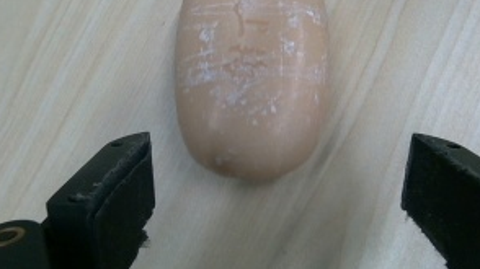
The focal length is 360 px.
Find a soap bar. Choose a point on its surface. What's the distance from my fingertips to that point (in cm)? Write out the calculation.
Where the fingertips would meet: pixel (278, 155), depth ≈ 11.4 cm
Soap bar: pixel (252, 31), depth ≈ 12.3 cm
Ahead = object depth - fingertip depth = 12.3 - 11.4 = 0.9 cm
Right of the fingertips ≈ -0.8 cm
Down from the fingertips ≈ -4.2 cm
Straight-line distance = sqrt(ahead^2 + right^2 + down^2) = sqrt(0.9^2 + (-0.8)^2 + (-4.2)^2) = 4.4 cm
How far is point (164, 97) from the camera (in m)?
0.152
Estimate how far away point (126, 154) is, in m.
0.082
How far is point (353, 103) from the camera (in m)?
0.145
